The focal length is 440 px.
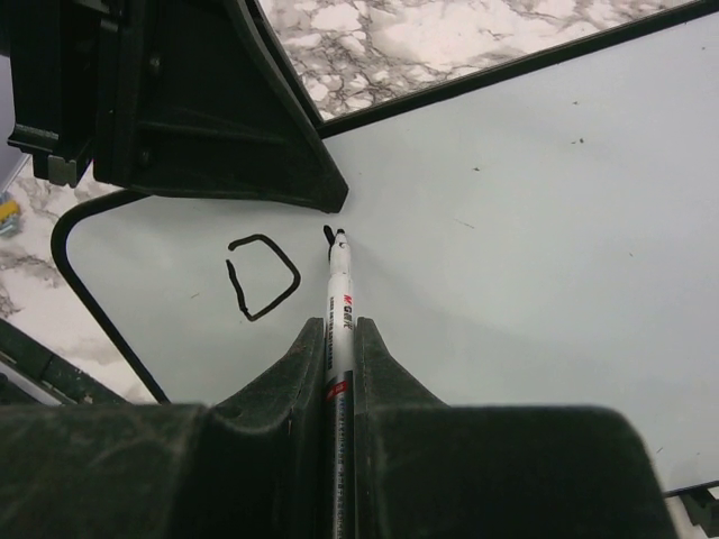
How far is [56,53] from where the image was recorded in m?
0.11

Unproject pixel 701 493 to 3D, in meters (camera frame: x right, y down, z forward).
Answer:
(0.231, 0.151, 0.297)

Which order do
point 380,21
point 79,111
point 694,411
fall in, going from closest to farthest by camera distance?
point 79,111, point 694,411, point 380,21

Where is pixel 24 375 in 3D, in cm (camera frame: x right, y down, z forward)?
(-34.2, 10.4, 44.0)

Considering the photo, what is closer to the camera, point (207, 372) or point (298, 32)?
point (207, 372)

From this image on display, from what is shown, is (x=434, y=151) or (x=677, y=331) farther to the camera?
(x=677, y=331)

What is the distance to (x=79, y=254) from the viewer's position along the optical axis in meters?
0.18

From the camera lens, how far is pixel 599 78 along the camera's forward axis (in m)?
0.16

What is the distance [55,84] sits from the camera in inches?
4.35

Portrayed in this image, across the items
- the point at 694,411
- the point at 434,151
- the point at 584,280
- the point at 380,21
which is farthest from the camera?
the point at 380,21

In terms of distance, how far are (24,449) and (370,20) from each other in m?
0.53

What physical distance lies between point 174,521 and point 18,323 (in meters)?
0.54

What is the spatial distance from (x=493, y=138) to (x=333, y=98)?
1.077 ft

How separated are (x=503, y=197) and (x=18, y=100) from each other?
163 millimetres

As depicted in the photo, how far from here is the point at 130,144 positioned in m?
0.13

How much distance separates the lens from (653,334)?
0.731 ft

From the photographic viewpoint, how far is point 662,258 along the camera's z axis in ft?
0.65

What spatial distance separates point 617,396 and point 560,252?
108 millimetres

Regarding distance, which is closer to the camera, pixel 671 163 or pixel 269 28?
pixel 269 28

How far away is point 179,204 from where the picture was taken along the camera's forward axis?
6.92 inches

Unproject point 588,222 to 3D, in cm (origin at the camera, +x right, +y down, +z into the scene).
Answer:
(9.7, -2.1, 18.9)

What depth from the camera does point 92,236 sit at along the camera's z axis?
0.591ft
